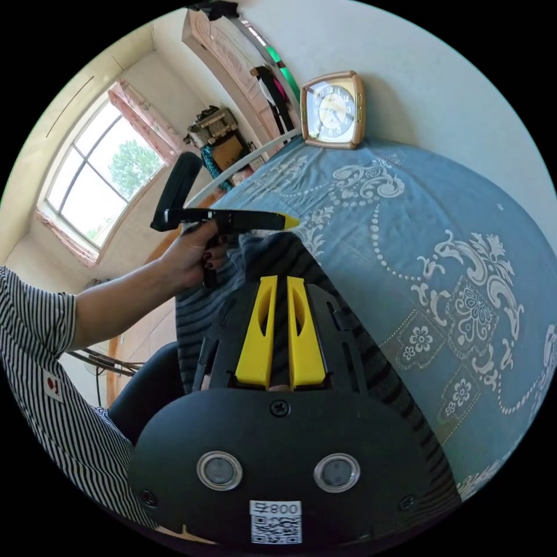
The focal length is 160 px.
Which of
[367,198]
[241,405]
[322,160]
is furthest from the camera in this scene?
[322,160]

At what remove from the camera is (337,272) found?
12.96 inches

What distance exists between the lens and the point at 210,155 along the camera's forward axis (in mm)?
1852

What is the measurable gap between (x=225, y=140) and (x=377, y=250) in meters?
2.643

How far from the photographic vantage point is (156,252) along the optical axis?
297.0 cm

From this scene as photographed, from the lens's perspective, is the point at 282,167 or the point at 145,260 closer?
the point at 282,167

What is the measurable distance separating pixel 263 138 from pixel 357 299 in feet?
7.614

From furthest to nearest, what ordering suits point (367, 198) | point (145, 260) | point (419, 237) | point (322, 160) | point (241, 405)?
1. point (145, 260)
2. point (322, 160)
3. point (367, 198)
4. point (419, 237)
5. point (241, 405)

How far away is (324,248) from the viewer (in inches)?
14.78

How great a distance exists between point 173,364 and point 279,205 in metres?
0.604

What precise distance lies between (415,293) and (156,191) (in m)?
3.752

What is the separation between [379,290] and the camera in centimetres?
27.2

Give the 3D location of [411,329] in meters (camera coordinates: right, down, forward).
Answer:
(0.216, 0.077, 0.214)

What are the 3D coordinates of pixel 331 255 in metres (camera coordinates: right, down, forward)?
(0.113, -0.065, 0.357)

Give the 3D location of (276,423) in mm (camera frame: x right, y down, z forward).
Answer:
(-2, 45, 41)

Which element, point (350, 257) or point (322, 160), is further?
point (322, 160)

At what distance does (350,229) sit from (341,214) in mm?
64

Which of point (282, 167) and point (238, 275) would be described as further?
point (282, 167)

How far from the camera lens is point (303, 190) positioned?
0.538 metres

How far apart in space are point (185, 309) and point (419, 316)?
0.564 metres

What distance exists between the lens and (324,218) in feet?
1.391

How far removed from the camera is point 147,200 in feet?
7.472

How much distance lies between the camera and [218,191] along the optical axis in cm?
267.2
